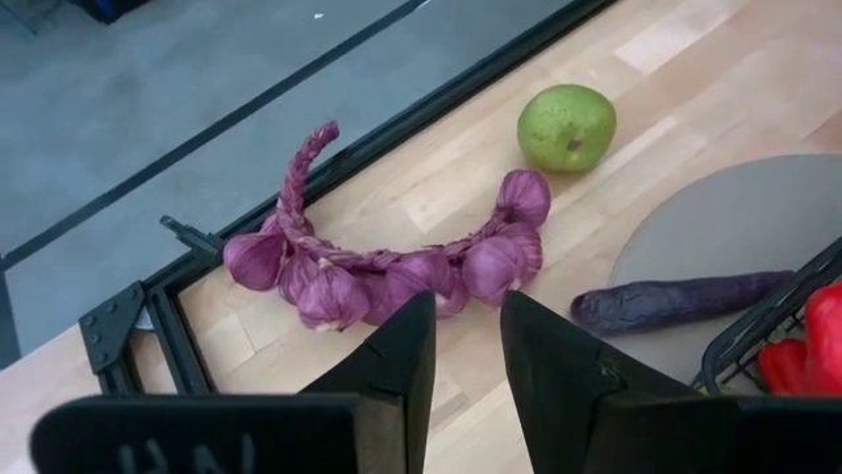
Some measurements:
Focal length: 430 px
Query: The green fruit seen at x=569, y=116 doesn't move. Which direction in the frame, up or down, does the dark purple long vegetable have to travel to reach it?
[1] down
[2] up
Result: 2
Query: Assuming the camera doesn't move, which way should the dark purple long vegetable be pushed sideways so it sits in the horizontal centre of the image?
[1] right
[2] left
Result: 2
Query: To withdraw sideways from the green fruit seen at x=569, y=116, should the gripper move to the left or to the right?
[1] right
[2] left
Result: 2
